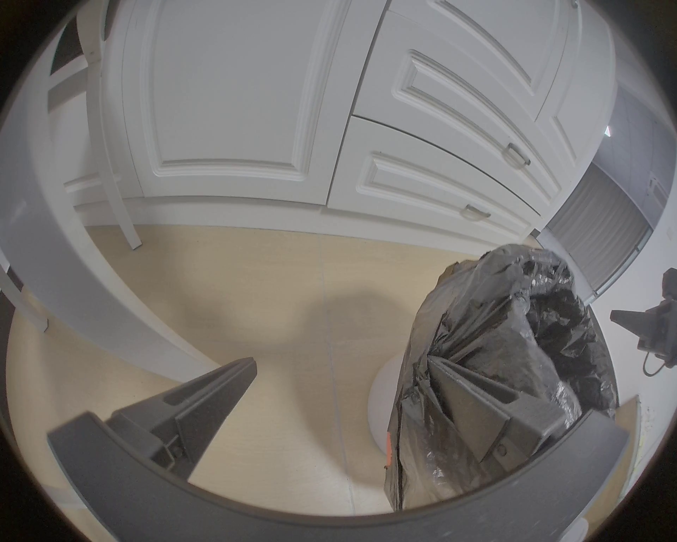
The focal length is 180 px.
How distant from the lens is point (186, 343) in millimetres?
214

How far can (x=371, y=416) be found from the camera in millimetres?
219

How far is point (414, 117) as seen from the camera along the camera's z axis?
0.235 metres

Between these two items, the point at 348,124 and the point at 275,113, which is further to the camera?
the point at 348,124

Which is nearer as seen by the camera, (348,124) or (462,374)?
(462,374)

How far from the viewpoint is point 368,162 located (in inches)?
11.82

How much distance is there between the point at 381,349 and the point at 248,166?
39.5cm

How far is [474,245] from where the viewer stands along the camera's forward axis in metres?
0.538

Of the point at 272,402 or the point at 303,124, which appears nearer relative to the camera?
the point at 272,402

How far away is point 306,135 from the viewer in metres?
0.251

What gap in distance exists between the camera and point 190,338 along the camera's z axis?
221 millimetres

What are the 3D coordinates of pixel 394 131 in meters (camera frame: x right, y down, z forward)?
(0.096, -0.238, 0.257)

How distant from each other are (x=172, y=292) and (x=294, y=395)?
10.52 inches

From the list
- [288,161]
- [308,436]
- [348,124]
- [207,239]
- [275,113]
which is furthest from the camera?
[207,239]

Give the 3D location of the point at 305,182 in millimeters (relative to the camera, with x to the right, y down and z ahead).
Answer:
(-60, -166, 318)

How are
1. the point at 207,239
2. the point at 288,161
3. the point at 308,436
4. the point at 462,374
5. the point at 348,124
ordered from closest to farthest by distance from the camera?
1. the point at 462,374
2. the point at 308,436
3. the point at 348,124
4. the point at 288,161
5. the point at 207,239

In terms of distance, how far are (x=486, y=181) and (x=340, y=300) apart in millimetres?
446

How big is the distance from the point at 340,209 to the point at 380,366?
0.311 metres

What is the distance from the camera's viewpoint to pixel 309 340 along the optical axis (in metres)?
0.275

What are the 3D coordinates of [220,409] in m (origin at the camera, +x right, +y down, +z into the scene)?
(-0.049, 0.058, 0.057)

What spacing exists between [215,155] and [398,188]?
35.4 centimetres

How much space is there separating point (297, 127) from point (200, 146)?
0.553 feet

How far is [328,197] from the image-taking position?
353 millimetres
